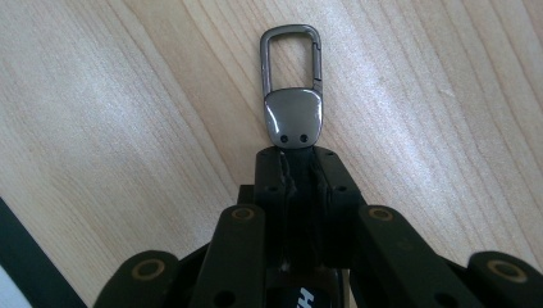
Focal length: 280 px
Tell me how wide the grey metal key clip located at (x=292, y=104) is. 2.1 centimeters
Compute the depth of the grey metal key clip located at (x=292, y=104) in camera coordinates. 8.3 centimeters
